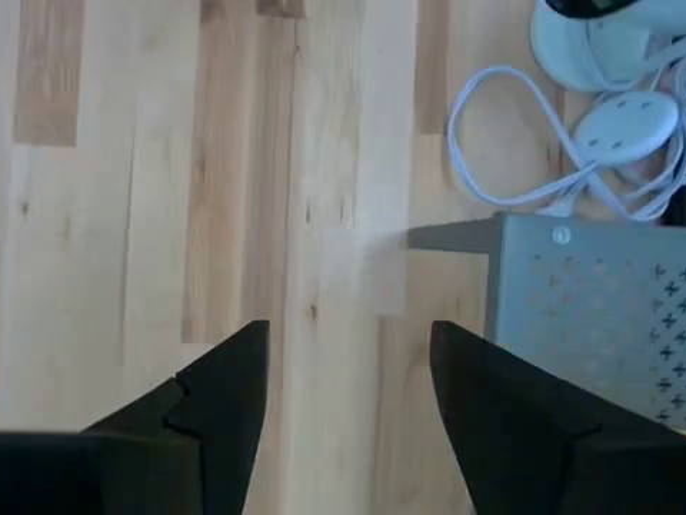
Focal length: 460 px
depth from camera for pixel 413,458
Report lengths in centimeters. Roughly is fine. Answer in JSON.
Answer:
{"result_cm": 38}
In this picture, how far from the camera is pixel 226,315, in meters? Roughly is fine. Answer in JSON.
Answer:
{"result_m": 0.36}
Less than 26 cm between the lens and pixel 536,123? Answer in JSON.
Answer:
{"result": false}
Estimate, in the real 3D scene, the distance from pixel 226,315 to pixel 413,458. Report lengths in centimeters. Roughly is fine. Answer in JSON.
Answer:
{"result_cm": 19}
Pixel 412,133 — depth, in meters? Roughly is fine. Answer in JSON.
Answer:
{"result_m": 0.39}
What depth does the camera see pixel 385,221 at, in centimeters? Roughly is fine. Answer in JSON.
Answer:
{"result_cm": 38}
